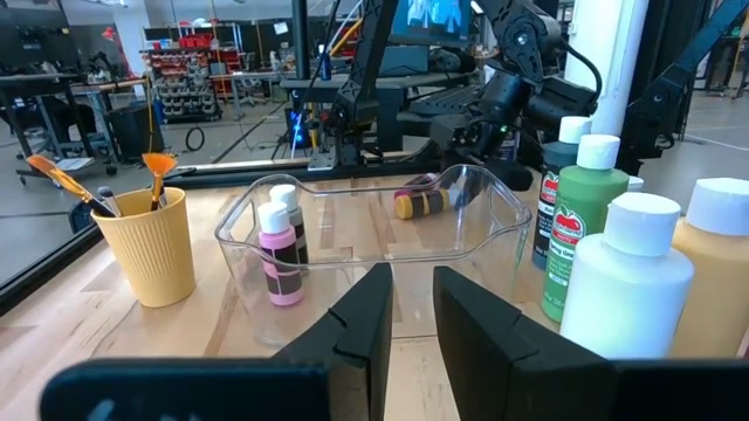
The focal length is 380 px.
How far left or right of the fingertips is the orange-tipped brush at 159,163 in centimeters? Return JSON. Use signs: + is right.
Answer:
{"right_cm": -21.9}
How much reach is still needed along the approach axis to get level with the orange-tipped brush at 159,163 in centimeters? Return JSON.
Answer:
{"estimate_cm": 25.7}
